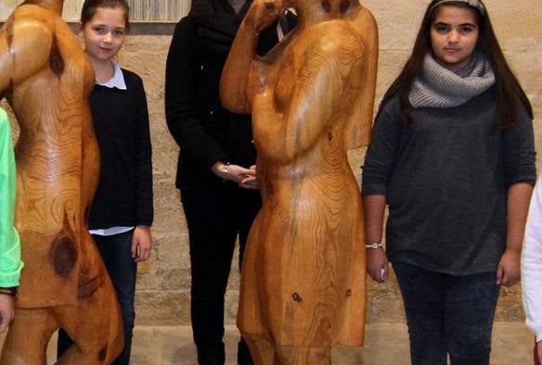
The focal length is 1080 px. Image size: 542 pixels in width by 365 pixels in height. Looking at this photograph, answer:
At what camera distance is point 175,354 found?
480 cm

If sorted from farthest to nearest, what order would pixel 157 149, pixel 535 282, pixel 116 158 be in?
1. pixel 157 149
2. pixel 116 158
3. pixel 535 282

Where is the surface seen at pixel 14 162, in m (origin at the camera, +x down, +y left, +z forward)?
(-0.05, 0.68, 2.84)

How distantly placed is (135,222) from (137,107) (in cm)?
38

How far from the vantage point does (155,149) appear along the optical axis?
16.9ft

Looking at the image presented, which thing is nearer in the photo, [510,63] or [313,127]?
[313,127]

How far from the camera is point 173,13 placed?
5.06m

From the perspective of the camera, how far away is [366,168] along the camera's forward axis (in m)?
3.61

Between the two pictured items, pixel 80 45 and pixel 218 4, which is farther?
pixel 218 4

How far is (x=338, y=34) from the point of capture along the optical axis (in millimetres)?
3089

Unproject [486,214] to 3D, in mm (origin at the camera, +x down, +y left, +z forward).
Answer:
(104, -674, 3502)

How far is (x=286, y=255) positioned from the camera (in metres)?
3.18

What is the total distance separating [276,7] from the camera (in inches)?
127

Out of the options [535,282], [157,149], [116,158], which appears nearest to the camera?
[535,282]

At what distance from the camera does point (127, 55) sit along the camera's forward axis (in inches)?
200

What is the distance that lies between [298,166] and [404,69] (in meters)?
0.56

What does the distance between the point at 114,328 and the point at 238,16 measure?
1.19m

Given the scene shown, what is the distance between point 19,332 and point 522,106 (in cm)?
171

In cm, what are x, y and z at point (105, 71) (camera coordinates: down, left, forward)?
(-36, 53, 348)

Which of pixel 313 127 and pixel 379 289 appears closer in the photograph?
pixel 313 127

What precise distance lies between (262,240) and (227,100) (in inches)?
18.4

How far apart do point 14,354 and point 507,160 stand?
1654mm

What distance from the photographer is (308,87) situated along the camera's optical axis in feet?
10.1
